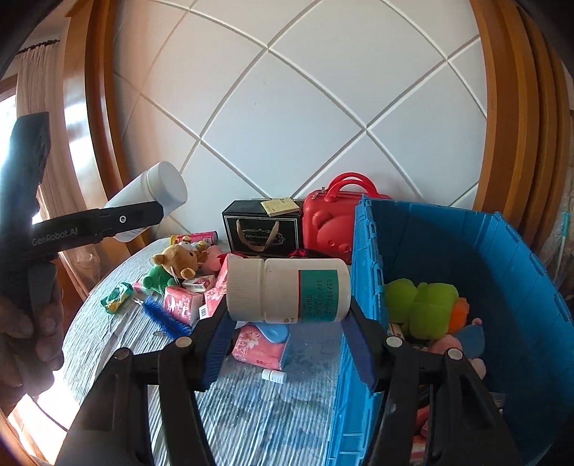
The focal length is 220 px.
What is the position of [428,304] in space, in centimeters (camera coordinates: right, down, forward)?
(30.1, 13.1, 38.5)

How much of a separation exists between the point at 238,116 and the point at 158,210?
66.5 centimetres

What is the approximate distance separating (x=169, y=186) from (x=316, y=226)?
1.754ft

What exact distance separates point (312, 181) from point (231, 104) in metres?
0.400

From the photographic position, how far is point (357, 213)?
0.464m

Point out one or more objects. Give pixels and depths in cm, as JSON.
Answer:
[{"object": "blue crate", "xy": [362, 287], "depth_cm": 27.5}, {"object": "smaller pill bottle", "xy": [289, 290], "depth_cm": 9.9}, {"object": "green plush", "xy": [420, 308], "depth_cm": 39.8}, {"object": "table", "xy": [118, 323], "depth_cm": 55.1}]

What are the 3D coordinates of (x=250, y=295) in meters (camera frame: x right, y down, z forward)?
(-0.016, 0.024, 0.099)

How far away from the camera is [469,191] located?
60.5cm

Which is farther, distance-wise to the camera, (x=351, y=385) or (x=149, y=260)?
(x=149, y=260)

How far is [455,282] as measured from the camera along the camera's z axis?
0.505 m

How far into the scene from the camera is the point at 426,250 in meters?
0.493

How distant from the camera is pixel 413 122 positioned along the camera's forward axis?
54.6cm

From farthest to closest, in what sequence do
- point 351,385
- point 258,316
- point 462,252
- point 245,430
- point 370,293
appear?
point 462,252
point 245,430
point 370,293
point 351,385
point 258,316

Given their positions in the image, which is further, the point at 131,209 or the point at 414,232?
the point at 414,232

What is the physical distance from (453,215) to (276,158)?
1.916 feet

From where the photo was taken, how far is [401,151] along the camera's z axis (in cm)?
61.4

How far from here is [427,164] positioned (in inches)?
23.99

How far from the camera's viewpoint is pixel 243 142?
716 mm
